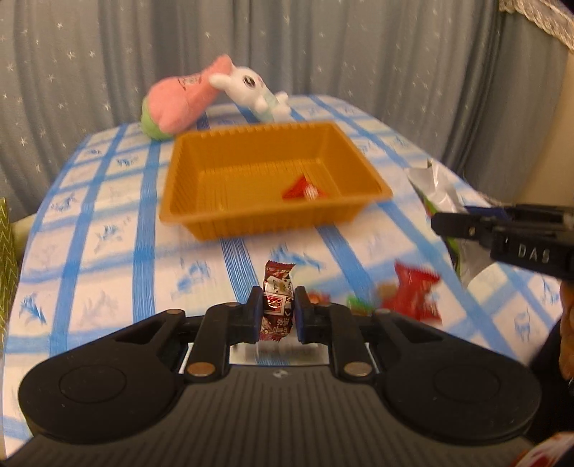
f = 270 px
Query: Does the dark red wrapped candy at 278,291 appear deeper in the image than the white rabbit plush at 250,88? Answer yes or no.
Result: no
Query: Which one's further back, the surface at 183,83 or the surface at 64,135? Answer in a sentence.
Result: The more distant is the surface at 64,135.
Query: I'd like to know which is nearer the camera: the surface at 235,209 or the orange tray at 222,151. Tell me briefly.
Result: the surface at 235,209
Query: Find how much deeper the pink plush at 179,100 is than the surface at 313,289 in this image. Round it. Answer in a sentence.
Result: The pink plush at 179,100 is 8 inches farther back.
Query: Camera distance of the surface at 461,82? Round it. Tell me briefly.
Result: Estimated at 34 inches.
